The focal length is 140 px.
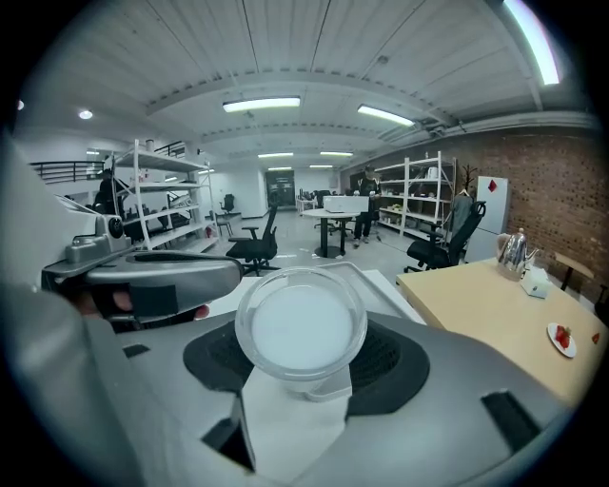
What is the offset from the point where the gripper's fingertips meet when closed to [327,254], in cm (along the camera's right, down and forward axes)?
(41.4, 19.6, 237.9)

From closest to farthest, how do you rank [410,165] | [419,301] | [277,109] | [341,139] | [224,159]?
1. [419,301]
2. [277,109]
3. [410,165]
4. [341,139]
5. [224,159]

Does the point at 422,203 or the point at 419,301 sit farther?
the point at 422,203

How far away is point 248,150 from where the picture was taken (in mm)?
4711

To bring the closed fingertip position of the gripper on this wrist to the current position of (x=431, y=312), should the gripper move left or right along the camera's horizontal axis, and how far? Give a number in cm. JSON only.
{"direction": "right", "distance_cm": 36.4}

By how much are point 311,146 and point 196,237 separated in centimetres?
485.4

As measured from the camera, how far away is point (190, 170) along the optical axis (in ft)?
8.370

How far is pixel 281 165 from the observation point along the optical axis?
5836 mm

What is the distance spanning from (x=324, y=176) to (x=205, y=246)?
5.451m

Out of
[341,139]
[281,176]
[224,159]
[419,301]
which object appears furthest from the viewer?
[281,176]

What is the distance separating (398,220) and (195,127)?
573.1 cm

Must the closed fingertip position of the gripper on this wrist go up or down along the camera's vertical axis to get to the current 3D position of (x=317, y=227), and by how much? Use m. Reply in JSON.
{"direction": "up", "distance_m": 0.440}

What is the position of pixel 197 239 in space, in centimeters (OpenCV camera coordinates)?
(-265.0, -2.5, 307.4)

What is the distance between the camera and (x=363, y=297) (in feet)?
1.237

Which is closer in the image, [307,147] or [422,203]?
[422,203]

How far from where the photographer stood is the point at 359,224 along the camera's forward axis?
306.3 cm

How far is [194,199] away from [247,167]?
370.5 cm

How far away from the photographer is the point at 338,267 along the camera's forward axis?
535 millimetres

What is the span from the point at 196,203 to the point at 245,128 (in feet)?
7.445

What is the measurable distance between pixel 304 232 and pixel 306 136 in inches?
117.55

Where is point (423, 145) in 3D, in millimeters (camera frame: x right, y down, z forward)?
(3109, -2485, 2677)

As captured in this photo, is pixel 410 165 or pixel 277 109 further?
pixel 410 165

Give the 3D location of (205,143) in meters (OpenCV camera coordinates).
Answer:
(-2.719, -2.658, 3.010)

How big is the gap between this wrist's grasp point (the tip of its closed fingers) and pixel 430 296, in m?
0.505

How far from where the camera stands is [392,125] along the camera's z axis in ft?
8.898

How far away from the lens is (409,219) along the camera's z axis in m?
3.427

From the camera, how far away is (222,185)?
597.7 centimetres
